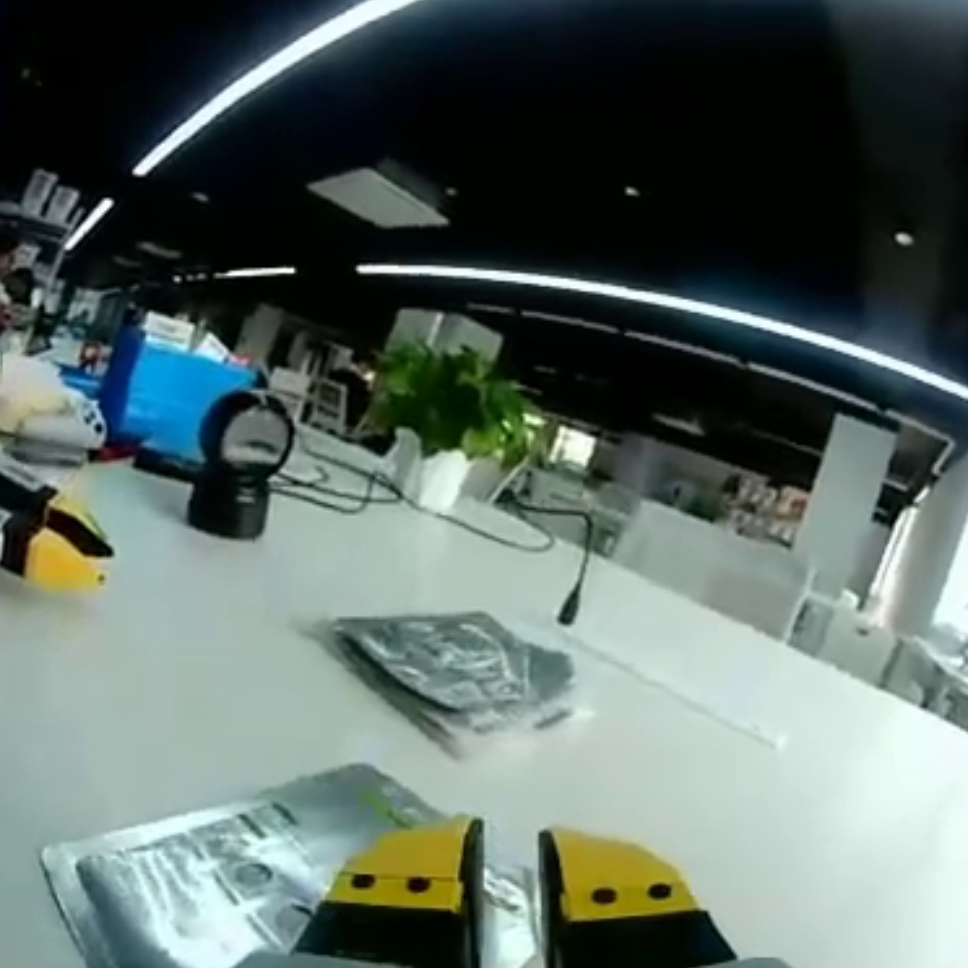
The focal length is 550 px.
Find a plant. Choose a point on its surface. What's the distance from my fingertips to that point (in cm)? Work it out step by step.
Where the fingertips would meet: at (579, 782), depth ≈ 12.8 cm
Plant: at (446, 396), depth ≈ 94.5 cm
Ahead = object depth - fingertip depth = 94.5 - 12.8 = 81.7 cm
Right of the fingertips ≈ -16.6 cm
Down from the fingertips ≈ -34.1 cm
Total distance = √(ahead² + right² + down²) = √(81.7² + (-16.6)² + (-34.1)²) = 90.1 cm
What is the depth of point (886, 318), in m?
2.778
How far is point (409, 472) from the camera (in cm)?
103.0
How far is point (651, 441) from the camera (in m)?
5.168
